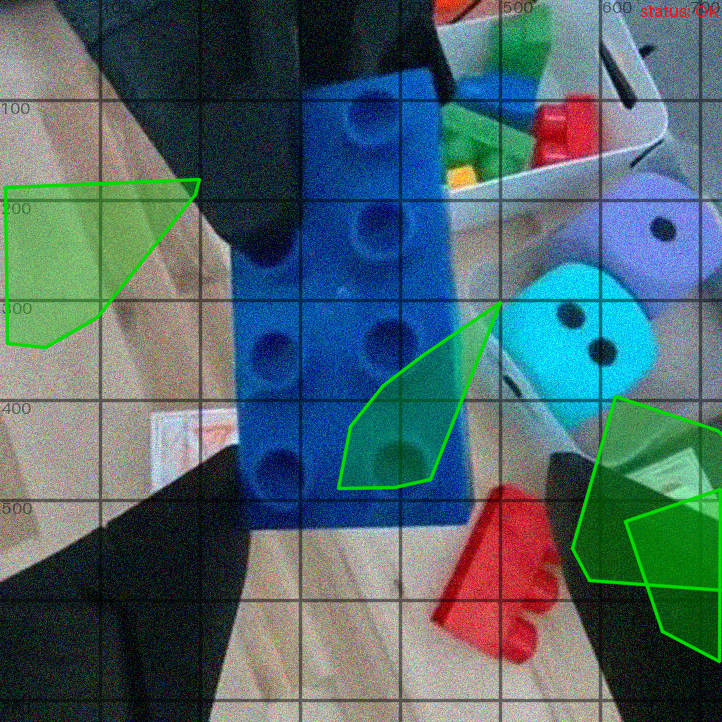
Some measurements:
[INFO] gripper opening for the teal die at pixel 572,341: 3 inches.
